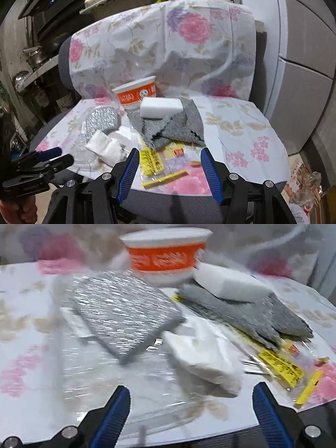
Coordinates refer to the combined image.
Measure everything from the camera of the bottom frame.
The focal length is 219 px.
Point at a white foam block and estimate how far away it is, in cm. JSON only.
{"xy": [226, 282], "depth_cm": 27.6}
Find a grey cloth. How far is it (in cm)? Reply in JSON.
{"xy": [248, 312], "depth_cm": 27.3}
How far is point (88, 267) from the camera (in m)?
0.36
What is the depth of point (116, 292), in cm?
24.2
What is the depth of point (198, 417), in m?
0.18
